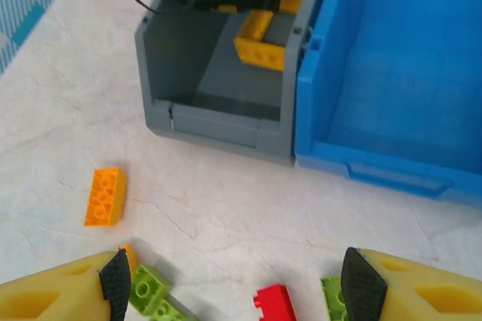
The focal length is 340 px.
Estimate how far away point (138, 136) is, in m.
0.41
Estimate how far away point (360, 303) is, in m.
0.08
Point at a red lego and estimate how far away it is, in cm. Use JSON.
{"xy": [279, 316], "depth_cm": 25.6}
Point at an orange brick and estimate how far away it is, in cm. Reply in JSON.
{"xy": [104, 196], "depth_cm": 36.7}
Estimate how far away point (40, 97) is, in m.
0.49
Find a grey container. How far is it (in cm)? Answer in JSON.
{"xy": [217, 124], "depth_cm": 31.0}
